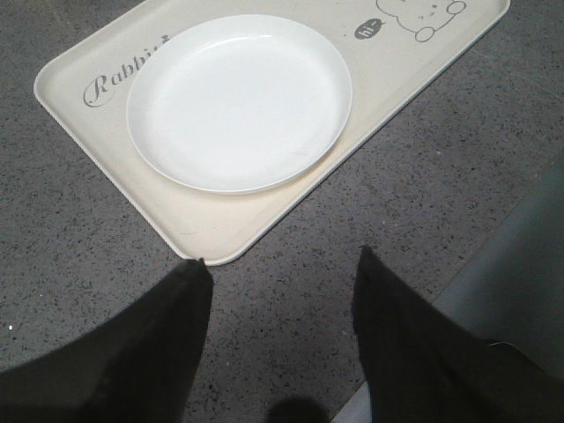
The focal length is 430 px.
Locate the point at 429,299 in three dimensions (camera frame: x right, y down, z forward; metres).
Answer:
(0.095, 0.069, 0.280)

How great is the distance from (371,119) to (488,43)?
0.132m

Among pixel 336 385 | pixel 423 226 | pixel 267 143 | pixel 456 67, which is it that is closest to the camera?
pixel 336 385

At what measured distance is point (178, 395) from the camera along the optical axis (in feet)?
0.318

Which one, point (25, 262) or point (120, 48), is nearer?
point (25, 262)

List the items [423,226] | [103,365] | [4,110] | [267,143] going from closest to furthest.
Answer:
1. [103,365]
2. [423,226]
3. [267,143]
4. [4,110]

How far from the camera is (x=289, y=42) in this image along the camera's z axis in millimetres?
390

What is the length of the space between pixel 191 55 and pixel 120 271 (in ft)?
0.666

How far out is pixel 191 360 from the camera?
0.105 metres

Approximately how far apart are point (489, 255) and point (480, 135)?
0.099m

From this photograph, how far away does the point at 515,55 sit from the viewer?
0.372 m

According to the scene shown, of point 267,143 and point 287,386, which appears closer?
point 287,386

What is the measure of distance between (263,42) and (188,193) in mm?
162

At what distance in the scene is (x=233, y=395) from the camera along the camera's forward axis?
26.4 cm

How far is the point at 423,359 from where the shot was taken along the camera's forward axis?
3.15 inches

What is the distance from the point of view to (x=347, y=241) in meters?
0.305

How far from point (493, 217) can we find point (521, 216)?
0.74 inches

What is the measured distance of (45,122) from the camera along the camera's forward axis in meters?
0.384

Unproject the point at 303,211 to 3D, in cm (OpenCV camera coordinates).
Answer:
(1.5, 1.5, 31.9)

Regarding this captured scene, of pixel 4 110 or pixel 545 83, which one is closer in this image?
pixel 545 83

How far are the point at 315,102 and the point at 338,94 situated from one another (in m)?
0.020

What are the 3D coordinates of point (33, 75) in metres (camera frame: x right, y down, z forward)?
(-0.238, -0.111, 0.415)

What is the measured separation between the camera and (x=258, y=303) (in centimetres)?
28.9
